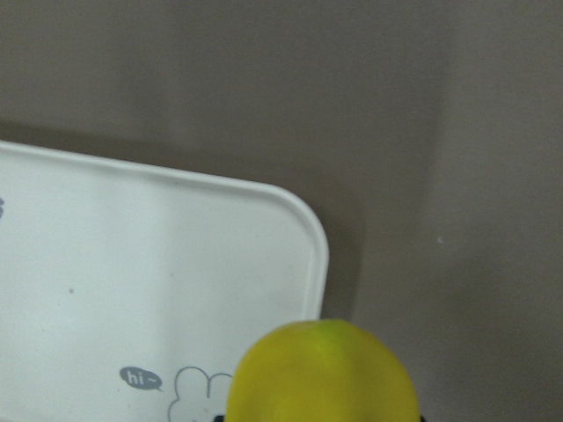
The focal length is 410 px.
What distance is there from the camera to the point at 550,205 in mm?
181

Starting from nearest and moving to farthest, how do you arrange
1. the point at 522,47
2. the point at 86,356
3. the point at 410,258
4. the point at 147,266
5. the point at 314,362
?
1. the point at 314,362
2. the point at 522,47
3. the point at 410,258
4. the point at 147,266
5. the point at 86,356

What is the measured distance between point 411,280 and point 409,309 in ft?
0.05

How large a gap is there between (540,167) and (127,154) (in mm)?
198

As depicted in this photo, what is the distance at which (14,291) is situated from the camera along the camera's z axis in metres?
0.25

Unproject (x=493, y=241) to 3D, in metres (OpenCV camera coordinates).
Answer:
(0.099, 0.015, 0.191)

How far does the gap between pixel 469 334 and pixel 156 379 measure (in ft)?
0.60

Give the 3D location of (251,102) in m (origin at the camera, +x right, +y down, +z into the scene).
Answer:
(-0.015, -0.051, 0.194)

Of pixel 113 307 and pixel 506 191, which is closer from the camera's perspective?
pixel 506 191

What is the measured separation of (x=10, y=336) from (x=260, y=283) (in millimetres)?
176

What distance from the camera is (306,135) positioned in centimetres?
19.3

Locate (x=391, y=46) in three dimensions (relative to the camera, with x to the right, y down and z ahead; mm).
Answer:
(47, -71, 175)

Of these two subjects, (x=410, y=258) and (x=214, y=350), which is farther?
(x=214, y=350)

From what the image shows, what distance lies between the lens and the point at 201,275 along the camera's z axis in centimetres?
22.3

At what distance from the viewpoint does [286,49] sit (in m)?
0.18

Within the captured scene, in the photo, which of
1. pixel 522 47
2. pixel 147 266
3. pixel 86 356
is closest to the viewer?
pixel 522 47

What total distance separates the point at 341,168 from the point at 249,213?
0.05 metres

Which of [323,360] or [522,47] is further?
[522,47]

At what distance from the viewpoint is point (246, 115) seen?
7.72 inches

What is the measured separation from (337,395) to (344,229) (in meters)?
0.10

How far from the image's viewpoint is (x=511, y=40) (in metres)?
0.17

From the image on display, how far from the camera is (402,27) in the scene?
17.2 cm

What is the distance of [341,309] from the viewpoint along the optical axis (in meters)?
0.22
